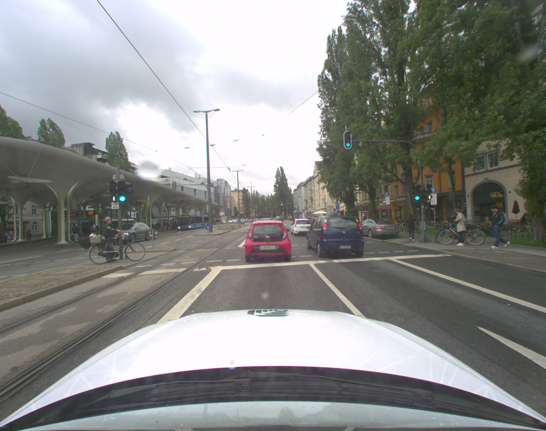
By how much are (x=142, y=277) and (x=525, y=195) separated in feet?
54.8

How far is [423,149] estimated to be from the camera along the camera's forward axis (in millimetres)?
13559

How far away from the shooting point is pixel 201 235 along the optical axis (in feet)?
80.3

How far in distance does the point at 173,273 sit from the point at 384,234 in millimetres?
14627

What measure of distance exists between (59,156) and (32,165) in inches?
74.3

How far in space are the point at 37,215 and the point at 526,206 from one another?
2977 inches

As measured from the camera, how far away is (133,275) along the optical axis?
688 centimetres

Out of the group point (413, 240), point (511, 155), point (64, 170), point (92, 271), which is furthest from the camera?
point (64, 170)

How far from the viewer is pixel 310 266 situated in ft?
24.9

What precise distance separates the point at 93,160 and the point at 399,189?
128 ft

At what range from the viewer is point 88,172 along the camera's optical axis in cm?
2104

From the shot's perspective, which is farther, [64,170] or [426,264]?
[64,170]

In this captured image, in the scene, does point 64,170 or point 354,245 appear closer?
point 354,245

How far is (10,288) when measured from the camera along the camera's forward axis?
5328mm

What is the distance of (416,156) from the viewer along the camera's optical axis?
45.7 ft

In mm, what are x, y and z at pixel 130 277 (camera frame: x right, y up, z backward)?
(-3948, -1692, -6758)

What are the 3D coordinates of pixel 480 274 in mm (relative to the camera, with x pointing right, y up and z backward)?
(5301, -1490, -6589)

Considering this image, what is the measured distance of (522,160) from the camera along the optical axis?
994cm

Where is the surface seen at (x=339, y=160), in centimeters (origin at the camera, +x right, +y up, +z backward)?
(827, 674, -3158)

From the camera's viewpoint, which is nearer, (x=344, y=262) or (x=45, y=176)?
(x=344, y=262)

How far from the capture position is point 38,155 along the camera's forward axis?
51.5 ft

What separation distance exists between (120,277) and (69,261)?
18.9 feet

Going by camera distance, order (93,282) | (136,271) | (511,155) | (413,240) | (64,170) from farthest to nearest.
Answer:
(64,170) > (413,240) > (511,155) > (136,271) > (93,282)
